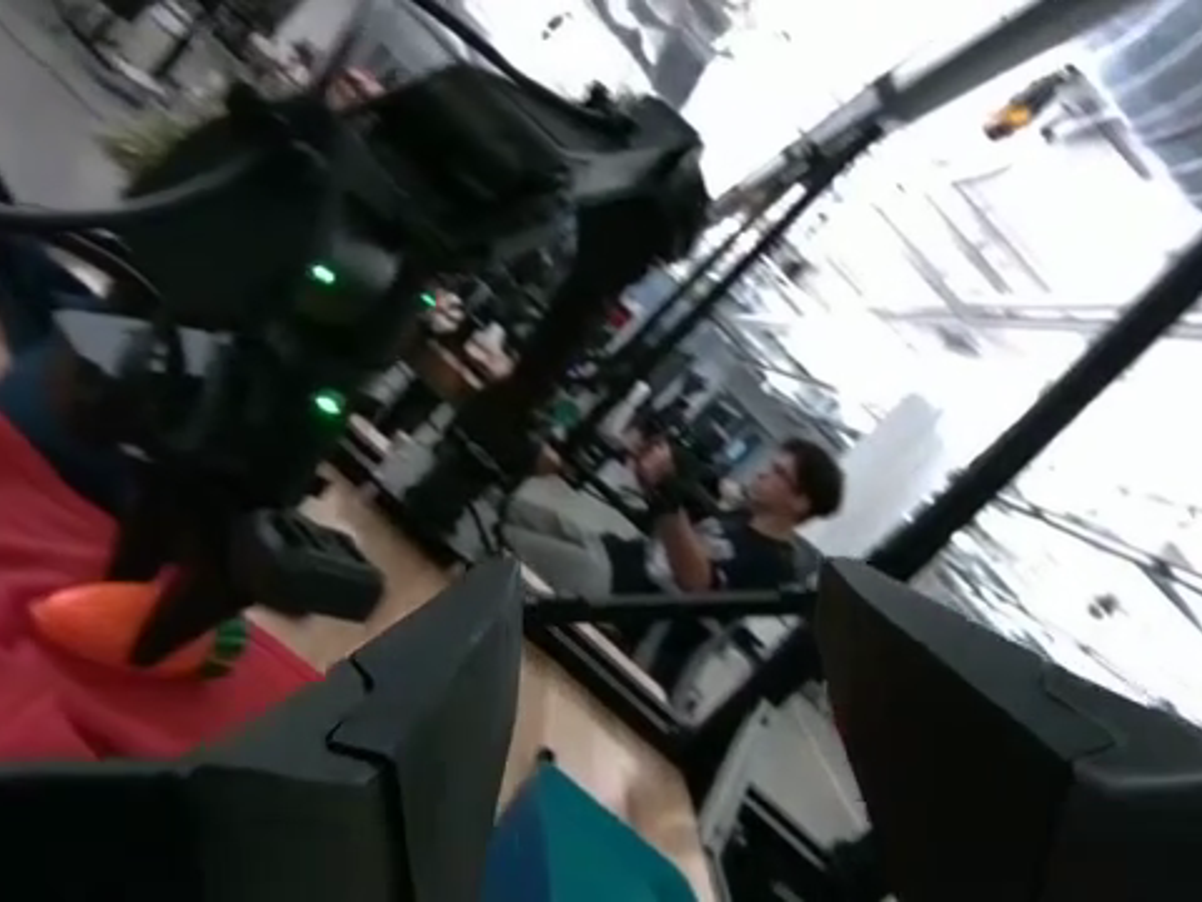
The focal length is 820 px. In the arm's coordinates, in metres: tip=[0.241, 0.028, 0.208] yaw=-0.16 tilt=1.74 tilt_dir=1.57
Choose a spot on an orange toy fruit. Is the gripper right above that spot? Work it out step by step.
Orange toy fruit: pixel (91, 617)
Going straight down, the gripper lands: below the image
Error right in the image ≈ -0.112 m
Error up in the image ≈ 0.217 m
Image right, in the arm's axes = (cos(yaw), sin(yaw)) = (cos(-0.16), sin(-0.16)) = (0.987, -0.159)
Image up, in the arm's axes = (-sin(yaw), cos(yaw)) = (0.159, 0.987)
Move = error right × image right + error up × image up = -0.112 × (0.987, -0.159) + 0.217 × (0.159, 0.987) = (-0.076, 0.232) m
Goal = tip + move = (0.241, 0.028) + (-0.076, 0.232) = (0.165, 0.260) m
Length of the move = √((-0.076)² + 0.232²) = 0.244 m
Lined up (within 0.02 m)? 0.244 ≥ 0.02, so no
